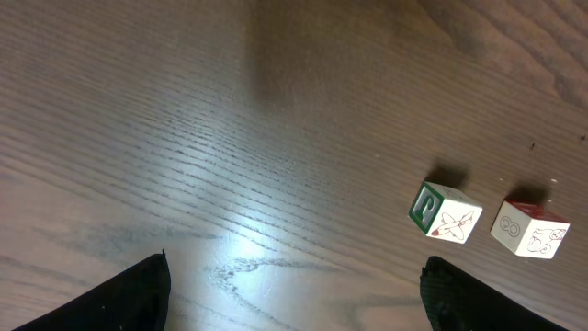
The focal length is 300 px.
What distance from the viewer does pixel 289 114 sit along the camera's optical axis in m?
0.197

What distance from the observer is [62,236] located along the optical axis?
0.215 metres

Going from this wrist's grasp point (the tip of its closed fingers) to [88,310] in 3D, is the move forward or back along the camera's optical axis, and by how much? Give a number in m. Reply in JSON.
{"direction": "back", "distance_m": 0.035}

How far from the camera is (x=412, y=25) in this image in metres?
0.184

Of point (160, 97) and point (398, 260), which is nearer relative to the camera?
point (160, 97)

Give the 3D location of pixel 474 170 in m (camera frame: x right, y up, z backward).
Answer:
(0.134, -0.003, -0.222)

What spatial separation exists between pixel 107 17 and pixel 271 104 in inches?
4.16

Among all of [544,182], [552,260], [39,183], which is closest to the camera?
[39,183]

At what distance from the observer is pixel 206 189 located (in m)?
0.211

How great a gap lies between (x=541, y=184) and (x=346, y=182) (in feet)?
0.510

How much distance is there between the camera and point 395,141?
209mm

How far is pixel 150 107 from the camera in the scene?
7.44 inches

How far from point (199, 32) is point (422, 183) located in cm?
18.3

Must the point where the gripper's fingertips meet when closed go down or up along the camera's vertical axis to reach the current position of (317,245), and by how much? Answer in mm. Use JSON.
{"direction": "down", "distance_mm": 29}

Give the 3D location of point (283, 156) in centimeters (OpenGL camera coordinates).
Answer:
(-0.9, 0.7, -20.7)

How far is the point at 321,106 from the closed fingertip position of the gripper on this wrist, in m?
0.127

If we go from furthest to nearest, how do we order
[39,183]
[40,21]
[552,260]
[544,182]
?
[552,260]
[544,182]
[39,183]
[40,21]

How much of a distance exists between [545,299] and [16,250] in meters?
0.443

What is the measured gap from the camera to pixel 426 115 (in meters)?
0.204

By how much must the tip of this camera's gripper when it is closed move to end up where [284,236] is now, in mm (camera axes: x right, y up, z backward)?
(-8, -20, -134)

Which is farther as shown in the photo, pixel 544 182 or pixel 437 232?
pixel 544 182

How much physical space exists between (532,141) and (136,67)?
27.7cm

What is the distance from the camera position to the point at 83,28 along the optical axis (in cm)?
17.1

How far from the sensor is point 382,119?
0.203 meters

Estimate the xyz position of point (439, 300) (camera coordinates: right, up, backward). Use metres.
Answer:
(0.041, -0.038, -0.084)

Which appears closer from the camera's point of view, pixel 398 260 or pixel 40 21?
pixel 40 21

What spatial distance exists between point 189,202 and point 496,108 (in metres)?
0.226
